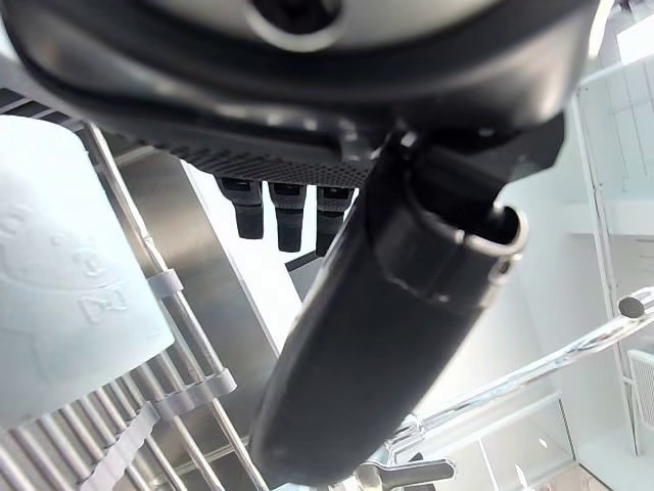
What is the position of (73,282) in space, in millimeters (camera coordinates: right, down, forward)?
(-127, 12, 148)

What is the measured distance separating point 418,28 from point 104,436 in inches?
10.24

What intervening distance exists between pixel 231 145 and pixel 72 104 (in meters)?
0.025

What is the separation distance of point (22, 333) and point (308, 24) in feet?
0.552

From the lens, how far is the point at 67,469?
6.56 inches

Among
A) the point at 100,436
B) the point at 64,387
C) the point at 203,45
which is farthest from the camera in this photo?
the point at 100,436

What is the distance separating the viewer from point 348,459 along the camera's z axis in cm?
8.8

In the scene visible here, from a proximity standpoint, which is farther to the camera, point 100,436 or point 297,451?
point 100,436

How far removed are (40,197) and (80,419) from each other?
0.424 ft

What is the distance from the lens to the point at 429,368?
0.072 metres

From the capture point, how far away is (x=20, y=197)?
0.140 meters

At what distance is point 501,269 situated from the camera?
2.42 inches

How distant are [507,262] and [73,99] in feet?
0.267

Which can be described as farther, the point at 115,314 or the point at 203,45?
the point at 115,314

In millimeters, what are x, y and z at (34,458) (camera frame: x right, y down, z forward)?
(-155, 102, 155)

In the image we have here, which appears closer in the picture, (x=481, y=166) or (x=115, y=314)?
(x=481, y=166)

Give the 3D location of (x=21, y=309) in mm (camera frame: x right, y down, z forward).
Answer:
(-135, 22, 131)

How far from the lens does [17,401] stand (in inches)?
4.93

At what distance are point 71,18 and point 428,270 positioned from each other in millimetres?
68

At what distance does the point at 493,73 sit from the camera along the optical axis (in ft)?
0.158

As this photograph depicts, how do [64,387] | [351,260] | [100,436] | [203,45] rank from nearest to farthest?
[203,45], [351,260], [64,387], [100,436]

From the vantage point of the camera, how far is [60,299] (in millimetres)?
142

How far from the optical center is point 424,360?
0.070 m
